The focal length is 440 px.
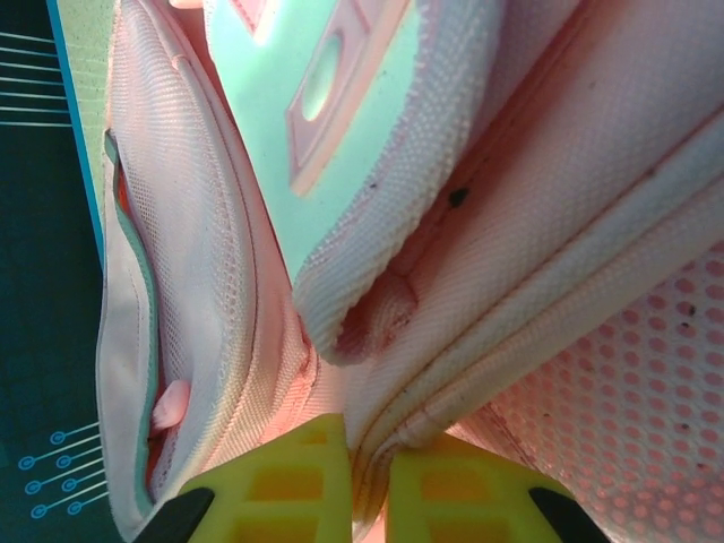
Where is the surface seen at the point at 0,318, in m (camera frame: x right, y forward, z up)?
(-0.479, 0.578, -0.056)

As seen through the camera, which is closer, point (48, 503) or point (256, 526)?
point (256, 526)

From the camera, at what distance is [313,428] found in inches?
3.28

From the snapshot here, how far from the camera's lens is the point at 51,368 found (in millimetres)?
618

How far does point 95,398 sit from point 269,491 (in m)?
0.71

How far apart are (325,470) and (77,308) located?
0.70 metres

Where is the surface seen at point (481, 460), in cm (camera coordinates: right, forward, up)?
(1.9, 7.0, -2.9)

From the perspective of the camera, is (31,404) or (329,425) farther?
(31,404)

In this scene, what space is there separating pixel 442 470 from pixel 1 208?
70.9cm

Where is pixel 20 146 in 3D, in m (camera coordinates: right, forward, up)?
(-0.456, 0.583, 0.172)

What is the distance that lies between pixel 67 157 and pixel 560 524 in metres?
0.75

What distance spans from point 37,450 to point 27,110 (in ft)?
1.53

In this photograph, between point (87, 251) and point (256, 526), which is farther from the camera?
point (87, 251)

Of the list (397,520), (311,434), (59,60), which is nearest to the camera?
(397,520)

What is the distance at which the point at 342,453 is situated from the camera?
2.85 inches

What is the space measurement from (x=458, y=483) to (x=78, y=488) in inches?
30.48

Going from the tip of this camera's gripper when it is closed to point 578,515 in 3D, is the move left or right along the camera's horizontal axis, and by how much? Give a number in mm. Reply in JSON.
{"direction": "right", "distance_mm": 26}

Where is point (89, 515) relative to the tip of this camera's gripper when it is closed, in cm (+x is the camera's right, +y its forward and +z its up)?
(-40.9, 56.0, -32.2)

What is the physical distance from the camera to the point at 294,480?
2.77 inches

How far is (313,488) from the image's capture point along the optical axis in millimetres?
69

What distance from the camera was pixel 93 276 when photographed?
650 millimetres

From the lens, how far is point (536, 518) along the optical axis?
0.183 ft

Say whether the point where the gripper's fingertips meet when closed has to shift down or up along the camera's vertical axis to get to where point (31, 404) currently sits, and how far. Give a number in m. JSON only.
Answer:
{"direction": "down", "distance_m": 0.142}

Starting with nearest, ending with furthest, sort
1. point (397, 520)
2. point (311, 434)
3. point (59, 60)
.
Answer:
point (397, 520), point (311, 434), point (59, 60)

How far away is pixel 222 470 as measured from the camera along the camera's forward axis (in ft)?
0.23

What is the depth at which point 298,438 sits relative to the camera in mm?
80

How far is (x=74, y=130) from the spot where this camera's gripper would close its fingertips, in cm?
70.8
